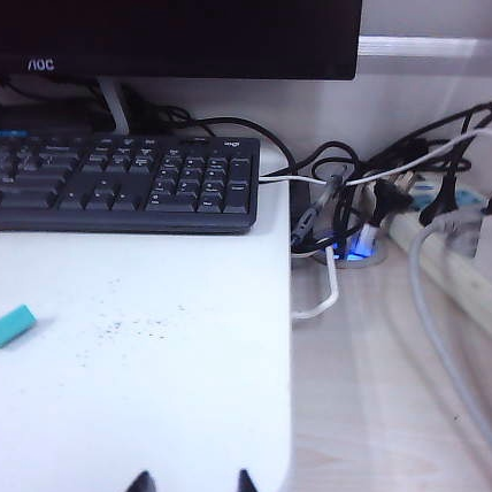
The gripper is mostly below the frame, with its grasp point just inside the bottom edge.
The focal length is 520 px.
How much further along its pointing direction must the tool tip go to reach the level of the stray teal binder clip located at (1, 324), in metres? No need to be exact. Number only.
0.16
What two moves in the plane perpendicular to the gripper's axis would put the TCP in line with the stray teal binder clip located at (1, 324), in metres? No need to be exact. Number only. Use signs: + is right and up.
[-0.12, -0.08]
